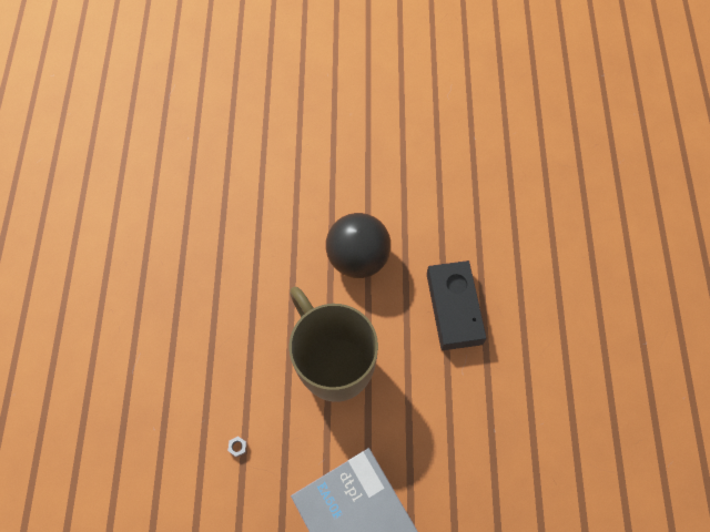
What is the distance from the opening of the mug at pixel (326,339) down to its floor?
roughly 9 cm

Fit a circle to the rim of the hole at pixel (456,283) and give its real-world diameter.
roughly 2 cm

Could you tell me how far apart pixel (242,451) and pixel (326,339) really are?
roughly 13 cm

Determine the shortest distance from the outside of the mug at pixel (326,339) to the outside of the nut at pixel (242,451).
roughly 8 cm

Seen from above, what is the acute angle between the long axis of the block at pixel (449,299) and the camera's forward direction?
roughly 7°

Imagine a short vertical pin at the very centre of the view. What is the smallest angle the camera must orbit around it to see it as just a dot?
roughly 22°

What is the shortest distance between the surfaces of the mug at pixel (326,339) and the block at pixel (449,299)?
roughly 7 cm

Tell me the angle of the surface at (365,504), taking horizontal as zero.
roughly 0°

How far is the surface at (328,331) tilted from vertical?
roughly 7°

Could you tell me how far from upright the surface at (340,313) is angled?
roughly 1°

